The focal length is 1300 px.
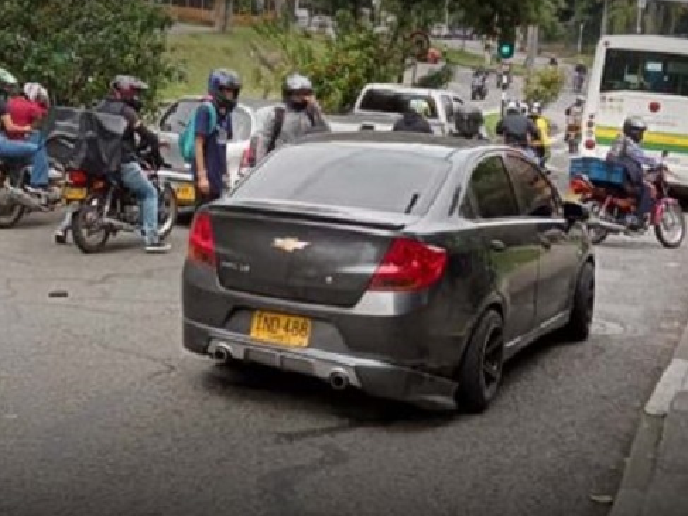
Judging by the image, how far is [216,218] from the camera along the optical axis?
23.6 feet

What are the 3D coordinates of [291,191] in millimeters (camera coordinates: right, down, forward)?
(-298, -379, 7401)

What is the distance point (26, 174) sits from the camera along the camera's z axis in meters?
12.9

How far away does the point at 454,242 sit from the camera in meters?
6.92

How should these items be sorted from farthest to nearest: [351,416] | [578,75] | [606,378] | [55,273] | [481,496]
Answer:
[578,75] → [55,273] → [606,378] → [351,416] → [481,496]

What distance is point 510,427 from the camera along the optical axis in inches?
278

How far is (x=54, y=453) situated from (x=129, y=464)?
0.38 meters

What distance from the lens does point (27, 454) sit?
5.97m

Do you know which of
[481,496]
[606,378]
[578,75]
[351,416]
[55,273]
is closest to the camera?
[481,496]

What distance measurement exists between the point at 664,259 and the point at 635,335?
499 centimetres

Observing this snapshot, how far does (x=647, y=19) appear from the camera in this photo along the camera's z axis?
223 feet

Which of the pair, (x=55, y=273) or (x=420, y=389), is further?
(x=55, y=273)

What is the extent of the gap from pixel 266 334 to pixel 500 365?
1507 millimetres

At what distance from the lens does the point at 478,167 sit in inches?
301

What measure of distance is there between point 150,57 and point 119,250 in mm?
5218

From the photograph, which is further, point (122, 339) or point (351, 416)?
point (122, 339)

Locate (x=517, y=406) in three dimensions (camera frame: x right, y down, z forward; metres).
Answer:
(1.00, 0.86, 7.56)

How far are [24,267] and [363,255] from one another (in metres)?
5.18

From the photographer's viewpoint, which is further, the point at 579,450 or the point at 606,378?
the point at 606,378

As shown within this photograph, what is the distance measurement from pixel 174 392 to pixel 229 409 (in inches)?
17.3

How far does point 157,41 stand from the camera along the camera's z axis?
17.0 m

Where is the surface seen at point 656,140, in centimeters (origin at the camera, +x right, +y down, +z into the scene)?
(501, -189, 2117)

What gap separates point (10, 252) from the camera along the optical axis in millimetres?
11786
